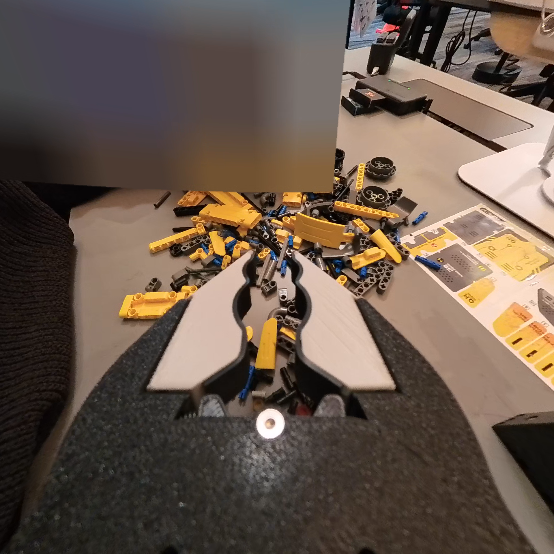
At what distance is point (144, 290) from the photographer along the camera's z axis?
0.230 m

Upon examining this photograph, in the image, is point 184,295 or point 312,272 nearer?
point 312,272

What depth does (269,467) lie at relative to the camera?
4.5cm

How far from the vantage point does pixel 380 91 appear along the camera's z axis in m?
0.426

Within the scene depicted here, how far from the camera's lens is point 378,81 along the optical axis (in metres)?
0.451

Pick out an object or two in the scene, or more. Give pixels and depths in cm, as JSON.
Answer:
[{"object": "sticker sheet", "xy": [494, 269], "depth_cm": 22.3}, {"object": "dark knit sleeve", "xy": [30, 299], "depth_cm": 19.1}]

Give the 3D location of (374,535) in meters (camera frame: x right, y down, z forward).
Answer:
(0.016, 0.042, 0.038)

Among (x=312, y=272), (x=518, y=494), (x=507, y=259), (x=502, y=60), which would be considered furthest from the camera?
(x=502, y=60)

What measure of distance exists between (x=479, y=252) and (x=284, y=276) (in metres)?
0.199

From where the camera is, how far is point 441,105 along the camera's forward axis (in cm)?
42.9

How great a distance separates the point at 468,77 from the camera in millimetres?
2271

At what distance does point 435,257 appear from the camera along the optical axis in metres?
0.235

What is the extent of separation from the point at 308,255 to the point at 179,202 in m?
0.181

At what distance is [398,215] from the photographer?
26.1cm

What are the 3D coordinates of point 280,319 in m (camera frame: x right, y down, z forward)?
(0.003, 0.036, 0.194)

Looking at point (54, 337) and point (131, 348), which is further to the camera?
point (54, 337)

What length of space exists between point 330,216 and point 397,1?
10.406 ft

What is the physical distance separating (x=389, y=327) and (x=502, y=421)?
155 millimetres
